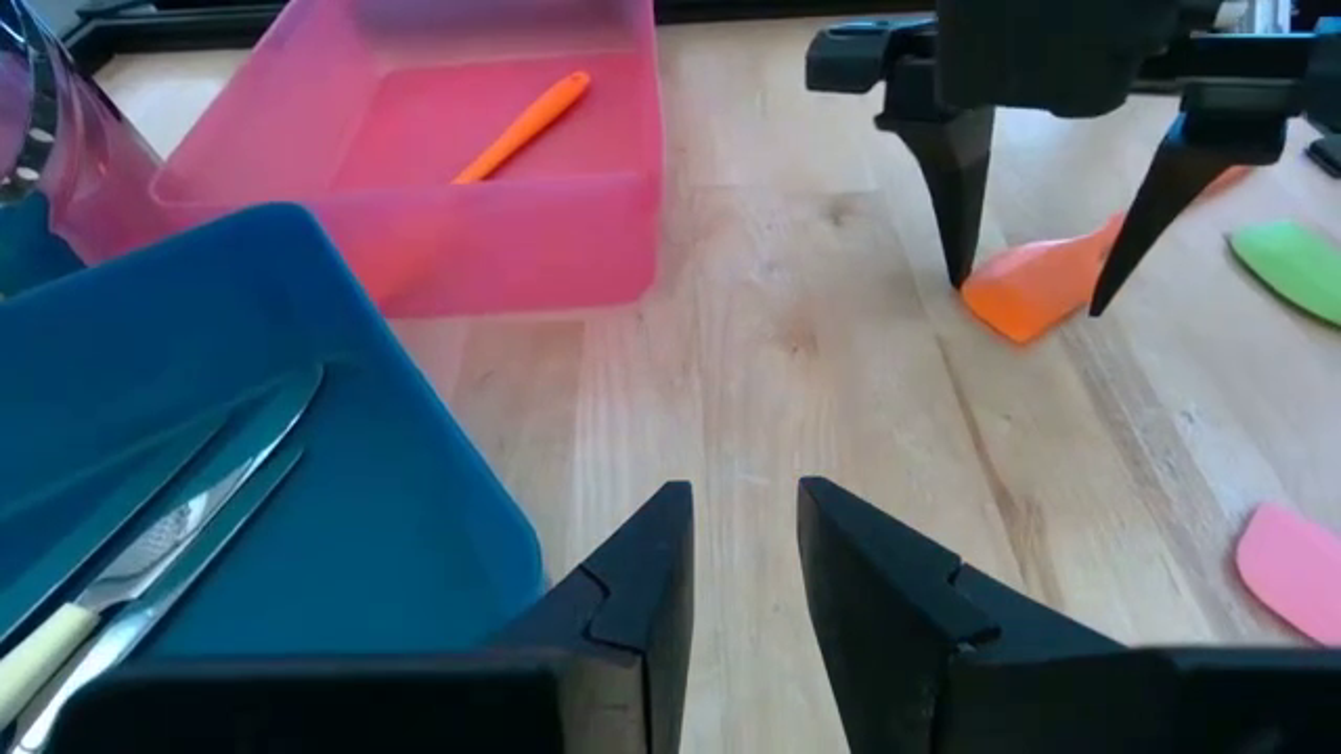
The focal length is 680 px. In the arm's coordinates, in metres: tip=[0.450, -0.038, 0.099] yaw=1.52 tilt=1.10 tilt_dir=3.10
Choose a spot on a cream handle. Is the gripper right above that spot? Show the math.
Cream handle: pixel (38, 656)
Where the gripper would land: (724, 710)
Error right in the image ~ -0.194 m
Error up in the image ~ 0.014 m
Image right, in the arm's axes = (cos(yaw), sin(yaw)) = (cos(1.52), sin(1.52)) = (0.051, 0.999)
Image up, in the arm's axes = (-sin(yaw), cos(yaw)) = (-0.999, 0.051)
Move = error right * image right + error up * image up = -0.194 * (0.051, 0.999) + 0.014 * (-0.999, 0.051) = (-0.024, -0.193) m
Target = tip + move = (0.450, -0.038) + (-0.024, -0.193) = (0.426, -0.231) m
Length of the move = sqrt((-0.024)**2 + (-0.193)**2) = 0.194 m
Lined up (within 0.02 m)? 0.194 >= 0.02, so no
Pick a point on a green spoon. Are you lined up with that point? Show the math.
Green spoon: pixel (1291, 258)
Where the gripper would land: (724, 710)
Error right in the image ~ 0.247 m
Error up in the image ~ 0.170 m
Image right, in the arm's axes = (cos(yaw), sin(yaw)) = (cos(1.52), sin(1.52)) = (0.051, 0.999)
Image up, in the arm's axes = (-sin(yaw), cos(yaw)) = (-0.999, 0.051)
Move = error right * image right + error up * image up = 0.247 * (0.051, 0.999) + 0.170 * (-0.999, 0.051) = (-0.157, 0.255) m
Target = tip + move = (0.450, -0.038) + (-0.157, 0.255) = (0.293, 0.217) m
Length of the move = sqrt((-0.157)**2 + 0.255**2) = 0.299 m
Lined up (within 0.02 m)? 0.299 >= 0.02, so no
